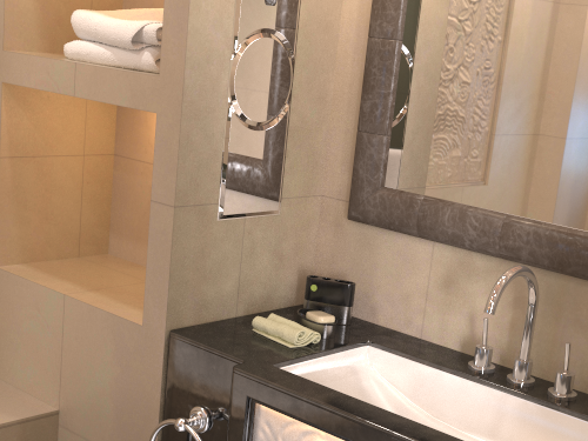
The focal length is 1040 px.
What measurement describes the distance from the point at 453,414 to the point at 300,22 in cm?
97

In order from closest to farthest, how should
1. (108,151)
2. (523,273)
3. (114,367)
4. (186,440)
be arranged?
(523,273) < (186,440) < (114,367) < (108,151)

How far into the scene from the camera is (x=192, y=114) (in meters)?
2.28

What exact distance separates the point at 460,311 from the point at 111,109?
3.90ft

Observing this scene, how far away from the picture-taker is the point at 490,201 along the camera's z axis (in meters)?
2.31

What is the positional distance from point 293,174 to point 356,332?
0.42 metres

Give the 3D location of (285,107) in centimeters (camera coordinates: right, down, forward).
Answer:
(-2, -27, 249)

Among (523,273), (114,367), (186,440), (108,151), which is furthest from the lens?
(108,151)

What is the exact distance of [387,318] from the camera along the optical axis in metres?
2.54

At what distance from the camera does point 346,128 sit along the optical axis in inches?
102

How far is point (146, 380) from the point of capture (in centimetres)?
240

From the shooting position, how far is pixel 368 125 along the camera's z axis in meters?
2.49

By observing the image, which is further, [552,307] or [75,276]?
[75,276]

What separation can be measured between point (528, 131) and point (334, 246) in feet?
2.05

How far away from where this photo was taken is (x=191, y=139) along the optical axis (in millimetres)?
2289

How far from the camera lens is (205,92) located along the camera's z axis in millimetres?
2293

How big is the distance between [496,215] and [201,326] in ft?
2.34

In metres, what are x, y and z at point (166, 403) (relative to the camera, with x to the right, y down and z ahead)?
(-0.29, 0.42, 2.36)

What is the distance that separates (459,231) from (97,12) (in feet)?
3.37

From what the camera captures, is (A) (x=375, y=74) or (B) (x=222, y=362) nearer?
(B) (x=222, y=362)

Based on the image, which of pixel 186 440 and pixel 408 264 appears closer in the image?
pixel 186 440

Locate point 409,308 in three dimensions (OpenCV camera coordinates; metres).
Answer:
(0.28, 0.21, 2.50)

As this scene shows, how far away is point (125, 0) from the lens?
2.93 metres
